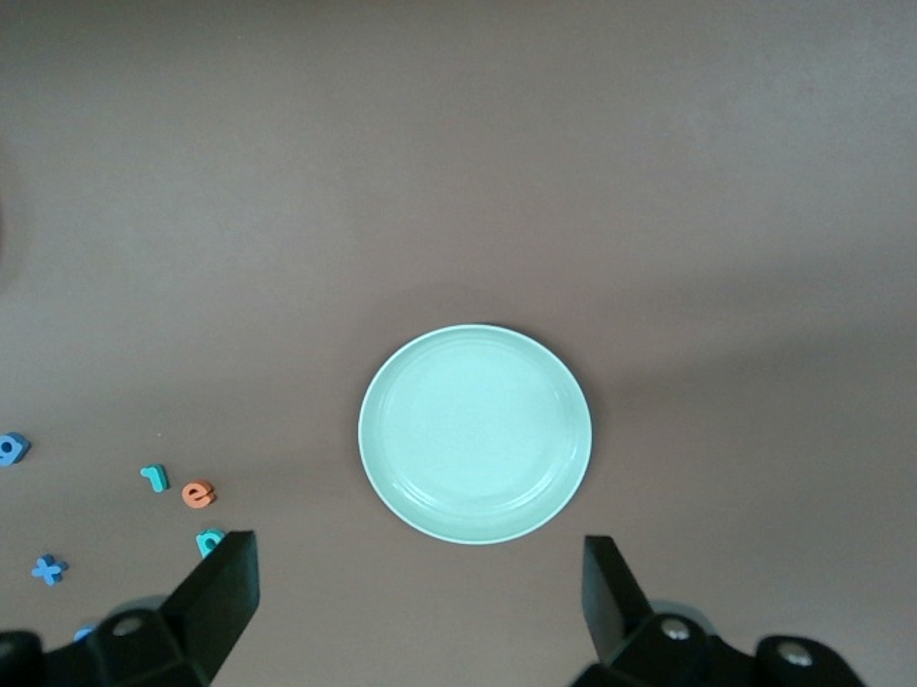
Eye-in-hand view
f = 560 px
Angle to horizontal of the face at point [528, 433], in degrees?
3
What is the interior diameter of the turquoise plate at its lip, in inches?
7.4
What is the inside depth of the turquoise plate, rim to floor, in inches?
0.7
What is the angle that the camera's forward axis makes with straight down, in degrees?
12
